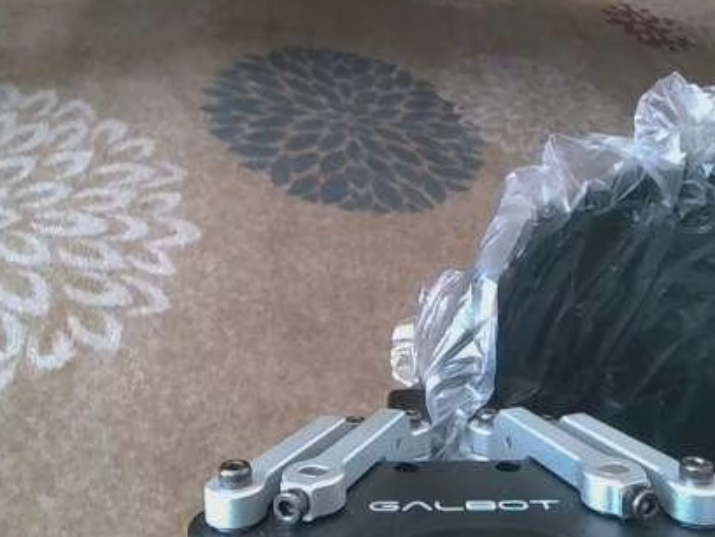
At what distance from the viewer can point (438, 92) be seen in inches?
40.60

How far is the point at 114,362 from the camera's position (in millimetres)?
593

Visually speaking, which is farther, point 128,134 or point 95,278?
point 128,134

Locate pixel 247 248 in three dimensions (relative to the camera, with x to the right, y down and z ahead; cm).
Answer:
(-11.1, -2.1, 71.8)

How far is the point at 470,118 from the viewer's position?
998mm

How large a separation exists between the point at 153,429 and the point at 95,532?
0.286ft

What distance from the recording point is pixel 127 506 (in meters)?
0.513

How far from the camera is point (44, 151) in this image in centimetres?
75.3

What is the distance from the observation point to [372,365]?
0.648 meters

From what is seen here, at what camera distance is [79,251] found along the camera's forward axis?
66.8cm

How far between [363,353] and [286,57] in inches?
21.05

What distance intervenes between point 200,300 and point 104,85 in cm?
36.4

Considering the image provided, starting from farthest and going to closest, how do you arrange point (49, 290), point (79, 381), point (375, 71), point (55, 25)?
point (375, 71) → point (55, 25) → point (49, 290) → point (79, 381)

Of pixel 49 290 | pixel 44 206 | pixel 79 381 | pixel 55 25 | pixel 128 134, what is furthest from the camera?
pixel 55 25

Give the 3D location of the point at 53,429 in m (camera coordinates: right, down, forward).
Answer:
(-0.229, 0.121, 0.542)

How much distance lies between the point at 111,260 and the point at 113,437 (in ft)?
0.618

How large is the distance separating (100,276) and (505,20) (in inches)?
37.33

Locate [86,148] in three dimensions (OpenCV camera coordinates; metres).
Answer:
(-0.296, -0.132, 0.772)

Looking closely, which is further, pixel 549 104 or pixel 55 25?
pixel 549 104

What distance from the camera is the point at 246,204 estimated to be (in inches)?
30.10

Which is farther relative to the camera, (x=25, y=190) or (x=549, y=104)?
(x=549, y=104)

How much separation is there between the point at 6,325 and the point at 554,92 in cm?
87.8

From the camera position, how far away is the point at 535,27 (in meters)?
1.298
